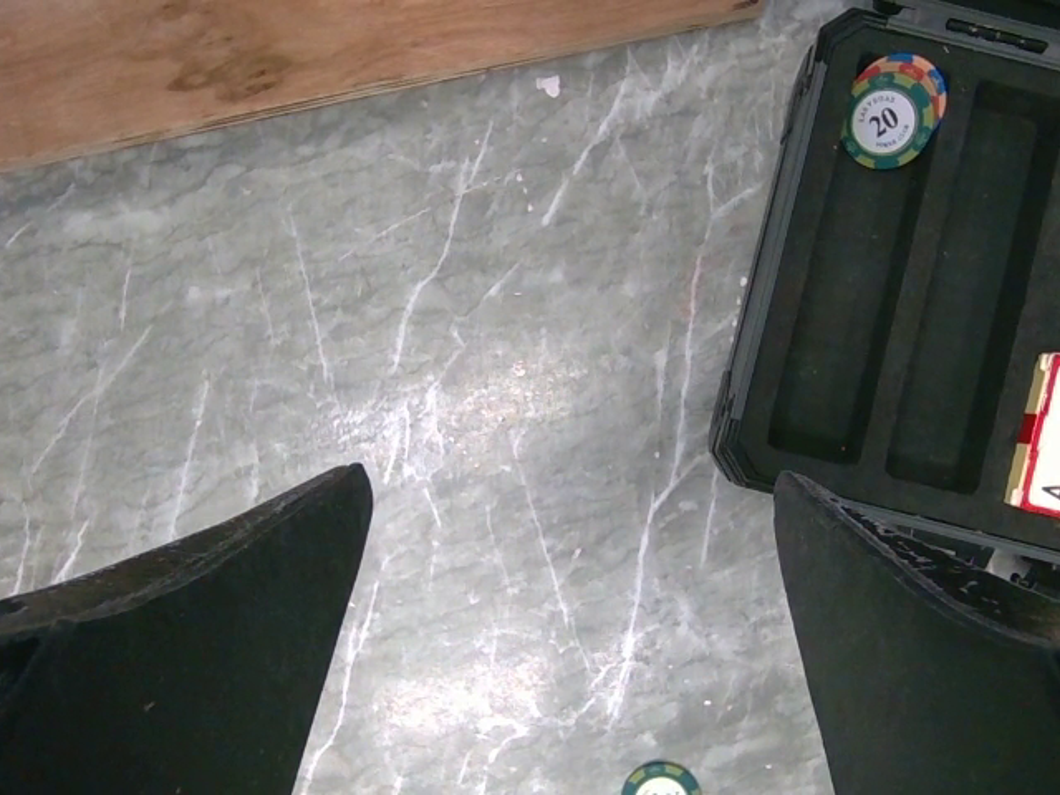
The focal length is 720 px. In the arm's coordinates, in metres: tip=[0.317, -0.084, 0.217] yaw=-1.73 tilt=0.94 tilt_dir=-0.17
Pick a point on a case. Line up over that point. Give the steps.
Case: at (913, 293)
Going straight down, the gripper lands at: (579, 458)
Error right in the image ≈ 0.140 m
Error up in the image ≈ 0.072 m
Image right, in the arm's axes = (cos(yaw), sin(yaw)) = (cos(-1.73), sin(-1.73)) = (-0.159, -0.987)
Image up, in the arm's axes = (-sin(yaw), cos(yaw)) = (0.987, -0.159)
Move = error right × image right + error up × image up = 0.140 × (-0.159, -0.987) + 0.072 × (0.987, -0.159) = (0.049, -0.150) m
New position = tip + move = (0.317, -0.084) + (0.049, -0.150) = (0.366, -0.234) m
Length of the move = √(0.049² + (-0.150)²) = 0.158 m
Lined up before the move (within 0.02 m)? 0.158 ≥ 0.02, so no
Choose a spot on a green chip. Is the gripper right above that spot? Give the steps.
Green chip: at (890, 125)
Going straight down, the gripper lands at: (579, 458)
Error right in the image ≈ 0.134 m
Error up in the image ≈ 0.146 m
Image right, in the arm's axes = (cos(yaw), sin(yaw)) = (cos(-1.73), sin(-1.73)) = (-0.159, -0.987)
Image up, in the arm's axes = (-sin(yaw), cos(yaw)) = (0.987, -0.159)
Move = error right × image right + error up × image up = 0.134 × (-0.159, -0.987) + 0.146 × (0.987, -0.159) = (0.123, -0.155) m
New position = tip + move = (0.317, -0.084) + (0.123, -0.155) = (0.440, -0.239) m
Length of the move = √(0.123² + (-0.155)²) = 0.198 m
Lined up (within 0.02 m)? 0.198 ≥ 0.02, so no
